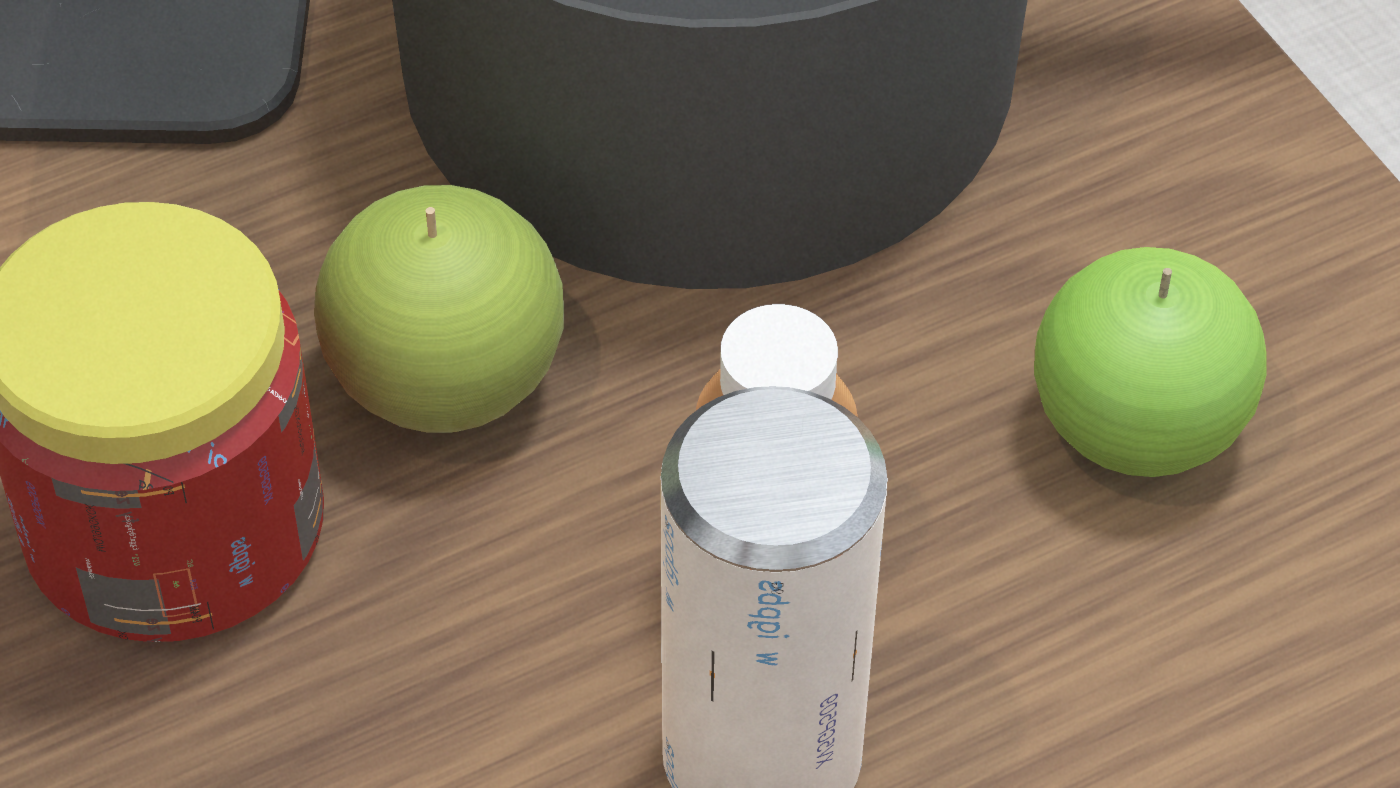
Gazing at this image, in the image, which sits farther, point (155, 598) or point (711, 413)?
point (155, 598)

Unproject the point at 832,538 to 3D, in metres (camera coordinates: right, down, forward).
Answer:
(0.030, 0.033, 0.720)

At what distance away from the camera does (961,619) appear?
0.865m

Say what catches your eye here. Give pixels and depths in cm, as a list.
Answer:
- jar (154, 422): 78.4 cm

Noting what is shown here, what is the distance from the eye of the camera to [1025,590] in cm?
87.1

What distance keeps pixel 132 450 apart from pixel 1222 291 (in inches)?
11.81

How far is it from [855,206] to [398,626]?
0.604 ft

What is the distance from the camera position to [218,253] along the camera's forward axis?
0.817 meters

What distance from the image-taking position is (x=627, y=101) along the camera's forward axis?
871mm

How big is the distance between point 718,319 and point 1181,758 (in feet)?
0.636

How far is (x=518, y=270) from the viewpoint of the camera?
0.866 meters

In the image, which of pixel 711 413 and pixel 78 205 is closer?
pixel 711 413

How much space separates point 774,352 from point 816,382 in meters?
0.014

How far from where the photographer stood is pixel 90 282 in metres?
0.811

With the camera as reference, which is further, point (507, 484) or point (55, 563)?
point (507, 484)

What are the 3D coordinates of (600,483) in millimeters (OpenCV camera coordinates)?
(-28, 25, 892)

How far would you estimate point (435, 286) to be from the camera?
0.856 meters

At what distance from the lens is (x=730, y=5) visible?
3.286ft
